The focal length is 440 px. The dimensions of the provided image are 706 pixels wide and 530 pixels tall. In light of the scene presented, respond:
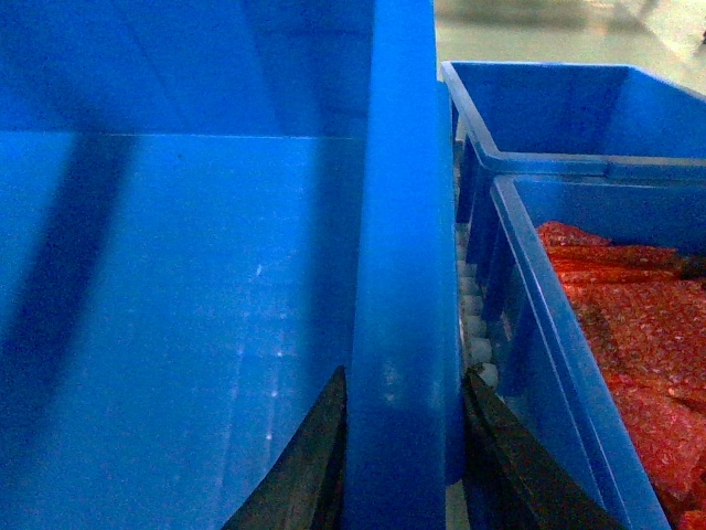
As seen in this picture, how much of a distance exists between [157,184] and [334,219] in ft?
0.39

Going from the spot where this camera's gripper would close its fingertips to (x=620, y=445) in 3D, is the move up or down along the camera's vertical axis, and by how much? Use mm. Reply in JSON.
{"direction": "down", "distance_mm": 58}

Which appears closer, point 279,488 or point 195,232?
point 279,488

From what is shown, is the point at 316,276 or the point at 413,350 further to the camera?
the point at 316,276

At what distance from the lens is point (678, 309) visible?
365 millimetres

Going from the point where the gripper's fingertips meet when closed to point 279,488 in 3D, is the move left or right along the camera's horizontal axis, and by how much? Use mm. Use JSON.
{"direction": "left", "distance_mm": 21}

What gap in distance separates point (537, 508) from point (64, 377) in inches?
9.92

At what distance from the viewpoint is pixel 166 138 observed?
0.30 metres

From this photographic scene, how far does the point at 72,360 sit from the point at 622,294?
0.41 metres

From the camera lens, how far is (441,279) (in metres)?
0.09

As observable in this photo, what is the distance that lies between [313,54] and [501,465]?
0.738 ft

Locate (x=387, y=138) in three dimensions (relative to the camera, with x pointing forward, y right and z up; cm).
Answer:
(9.6, 0.5, 2.9)

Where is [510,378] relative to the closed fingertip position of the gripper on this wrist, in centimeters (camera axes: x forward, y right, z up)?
(30.0, 12.4, -7.3)

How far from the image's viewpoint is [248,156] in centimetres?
29.3

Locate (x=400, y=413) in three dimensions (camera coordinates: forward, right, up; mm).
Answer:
(75, 6, -24)

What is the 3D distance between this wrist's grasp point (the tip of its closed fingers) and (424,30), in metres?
0.09

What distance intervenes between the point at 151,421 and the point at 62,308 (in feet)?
0.30

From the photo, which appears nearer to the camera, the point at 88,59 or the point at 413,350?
the point at 413,350

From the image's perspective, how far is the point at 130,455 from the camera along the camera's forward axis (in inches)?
8.37

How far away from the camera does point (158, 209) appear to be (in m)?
0.28

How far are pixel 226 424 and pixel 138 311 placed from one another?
86mm

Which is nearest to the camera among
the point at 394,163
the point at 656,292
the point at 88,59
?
the point at 394,163

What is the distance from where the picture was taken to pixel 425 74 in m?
0.10

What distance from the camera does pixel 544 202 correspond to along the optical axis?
435 mm

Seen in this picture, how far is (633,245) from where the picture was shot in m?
0.46

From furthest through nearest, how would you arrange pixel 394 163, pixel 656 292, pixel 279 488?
1. pixel 656 292
2. pixel 394 163
3. pixel 279 488

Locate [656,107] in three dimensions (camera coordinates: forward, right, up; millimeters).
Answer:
(703, 466, 263)
